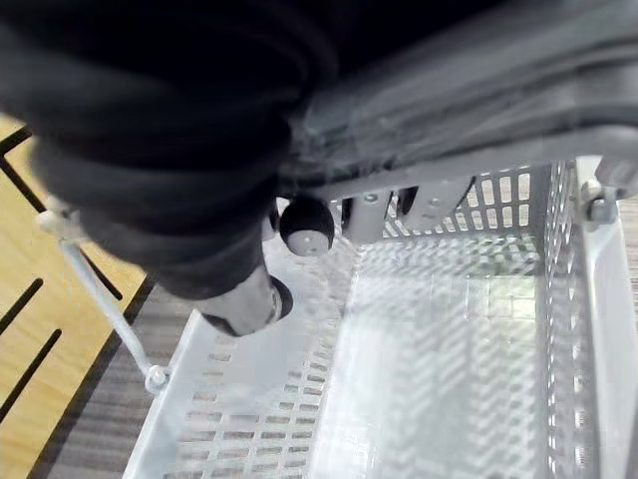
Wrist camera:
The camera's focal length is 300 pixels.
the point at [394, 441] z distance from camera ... 28.9 centimeters
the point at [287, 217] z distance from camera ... 9.4 centimeters
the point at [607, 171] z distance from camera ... 10.4 centimeters
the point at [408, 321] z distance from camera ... 33.8 centimeters
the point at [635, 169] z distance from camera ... 9.4 centimeters
